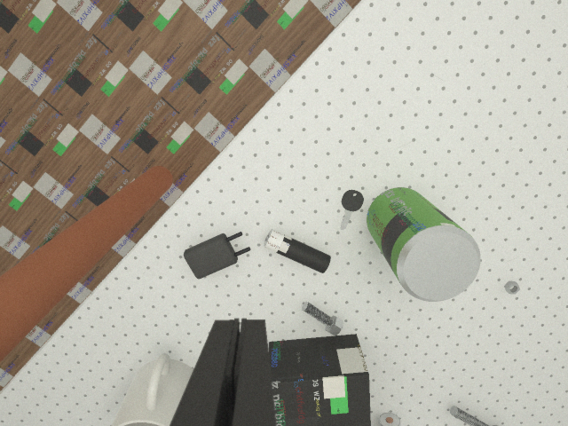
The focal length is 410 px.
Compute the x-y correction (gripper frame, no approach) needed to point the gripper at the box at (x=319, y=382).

right by 54 mm, down by 221 mm

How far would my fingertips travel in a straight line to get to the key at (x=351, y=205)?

~315 mm

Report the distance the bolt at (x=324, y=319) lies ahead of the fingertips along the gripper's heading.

~284 mm

